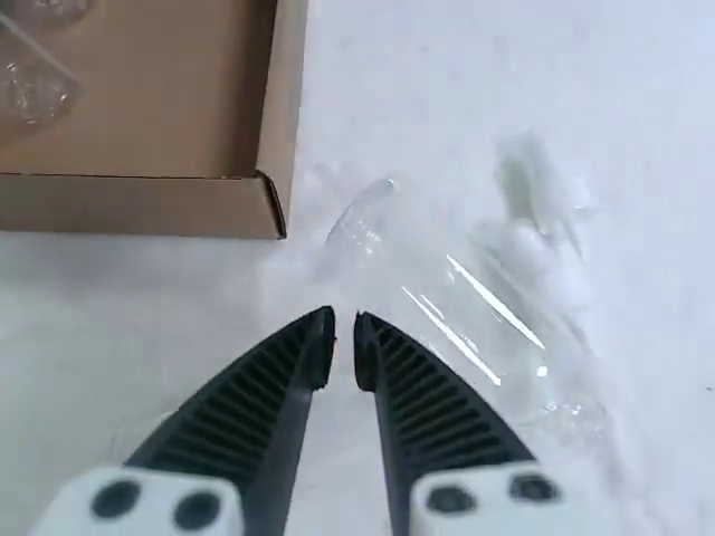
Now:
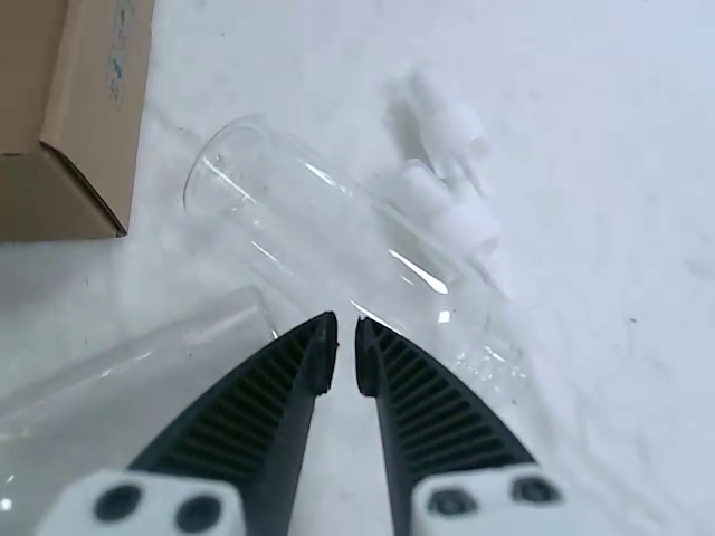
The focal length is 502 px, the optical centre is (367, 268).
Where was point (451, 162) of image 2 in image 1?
[556, 222]
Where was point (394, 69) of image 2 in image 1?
[510, 130]
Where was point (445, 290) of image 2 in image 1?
[538, 341]
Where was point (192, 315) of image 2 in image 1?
hidden
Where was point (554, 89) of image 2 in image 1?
[660, 161]
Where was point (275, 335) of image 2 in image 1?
hidden
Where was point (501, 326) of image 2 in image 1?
[586, 381]
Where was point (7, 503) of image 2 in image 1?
hidden
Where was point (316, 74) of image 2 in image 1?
[439, 128]
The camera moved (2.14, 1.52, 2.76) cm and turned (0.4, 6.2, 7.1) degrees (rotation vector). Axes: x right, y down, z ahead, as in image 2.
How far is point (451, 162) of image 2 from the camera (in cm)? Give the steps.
In image 1: (556, 222)
Lens distortion: small
Corrected for the turn = (556, 222) rotated by (-0.4, -6.2, -7.1) degrees = (490, 208)
Parallax in y = 208 − 162 = 46 px
Pixels from centre = 208 − 268 = -60 px
Depth = (focal length × move down − pixels from centre × move ahead) ÷ parallax = (502 × 1.52 − (-60) × 2.76) ÷ 46 = (763.04 − (-165.6)) ÷ 46 = 928.64 ÷ 46 = 20.2 cm
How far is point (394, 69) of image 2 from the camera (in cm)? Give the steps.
In image 1: (510, 130)
Lens distortion: small
Corrected for the turn = (510, 130) rotated by (-0.4, -6.2, -7.1) degrees = (435, 124)
Parallax in y = 124 − 69 = 55 px
Pixels from centre = 124 − 268 = -144 px
Depth = (focal length × move down − pixels from centre × move ahead) ÷ parallax = (502 × 1.52 − (-144) × 2.76) ÷ 55 = (763.04 − (-397.44)) ÷ 55 = 1160.48 ÷ 55 = 21.1 cm
